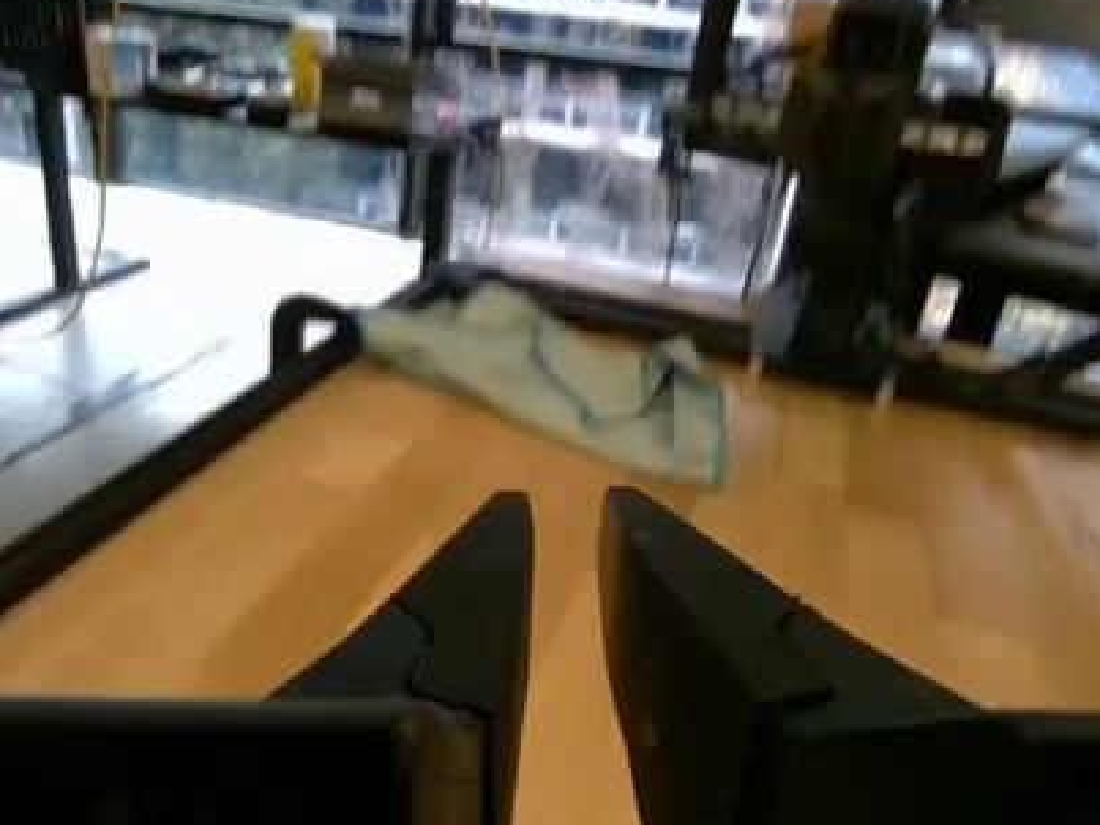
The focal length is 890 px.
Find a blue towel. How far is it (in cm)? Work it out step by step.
Location: (558, 375)
Endpoints: (358, 316), (728, 424)
Span in the image = √((728 - 358)² + (424 - 316)²) = 385 px
Physical span ≈ 29.4 cm
Distance = focal length · physical span / span in the image = 890 · 29.4 / 385 = 68.0 cm
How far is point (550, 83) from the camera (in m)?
2.721
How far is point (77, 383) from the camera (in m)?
2.566
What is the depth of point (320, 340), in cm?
70.4
